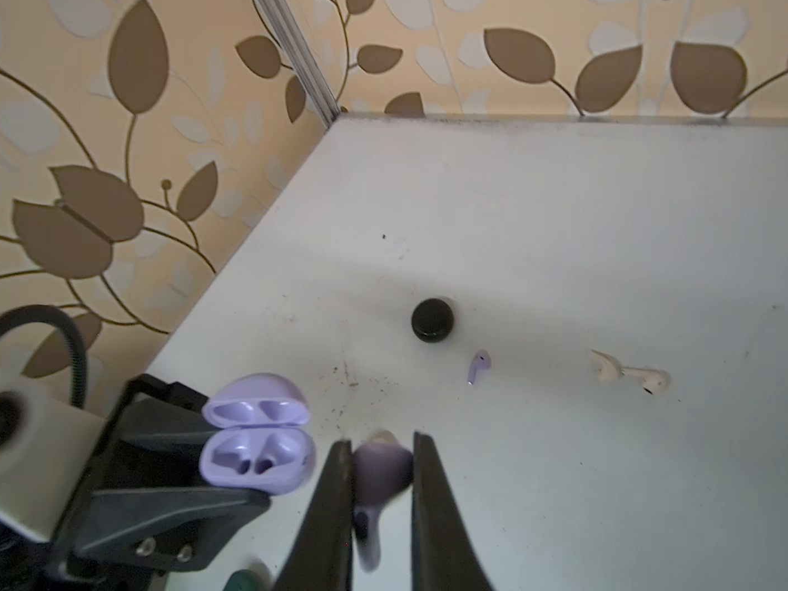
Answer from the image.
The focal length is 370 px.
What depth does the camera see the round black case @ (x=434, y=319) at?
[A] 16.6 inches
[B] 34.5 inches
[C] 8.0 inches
A
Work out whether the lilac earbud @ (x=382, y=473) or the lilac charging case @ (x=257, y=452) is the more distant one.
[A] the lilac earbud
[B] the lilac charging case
B
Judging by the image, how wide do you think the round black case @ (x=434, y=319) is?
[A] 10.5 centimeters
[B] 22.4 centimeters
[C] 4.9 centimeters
C
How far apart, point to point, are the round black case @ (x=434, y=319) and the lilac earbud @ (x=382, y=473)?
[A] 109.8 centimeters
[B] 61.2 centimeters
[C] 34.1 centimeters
C
